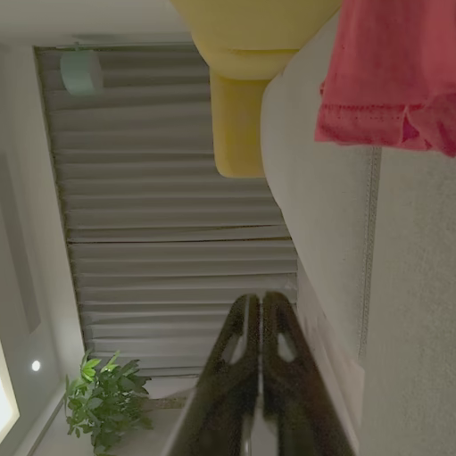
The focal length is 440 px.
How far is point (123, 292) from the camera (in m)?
3.94
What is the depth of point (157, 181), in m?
3.64
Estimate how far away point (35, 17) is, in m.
2.29
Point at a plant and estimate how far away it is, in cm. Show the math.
Pixel: (107, 392)
Edges: (69, 431), (141, 375)
Size in pixels = sqrt((141 - 69)^2 + (431 - 375)^2) = 91 px
Physical size ≈ 73.9 cm
Depth = focal length * physical size / size in pixels = 440 * 73.9 / 91 = 357.3 cm
